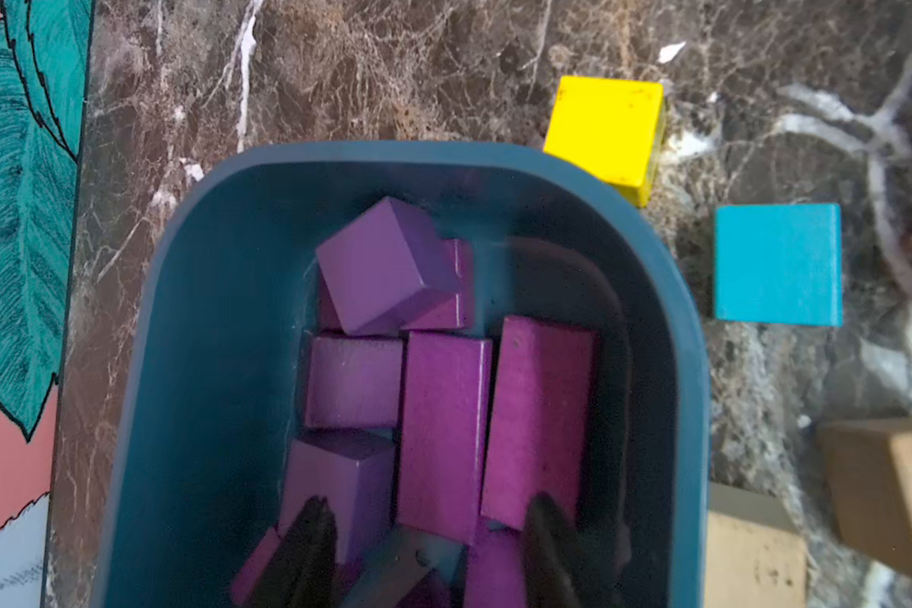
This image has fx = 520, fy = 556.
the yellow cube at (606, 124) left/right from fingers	Right: 5.1 cm
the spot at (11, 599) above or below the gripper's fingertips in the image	Below
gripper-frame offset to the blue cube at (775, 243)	Right: 9.3 cm, up: 2.2 cm, forward: 5.9 cm
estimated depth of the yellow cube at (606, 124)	14.8 cm
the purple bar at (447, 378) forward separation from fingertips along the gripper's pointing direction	7.1 cm
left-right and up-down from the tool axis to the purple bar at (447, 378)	Right: 0.7 cm, down: 3.3 cm
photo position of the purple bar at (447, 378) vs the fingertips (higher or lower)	Higher
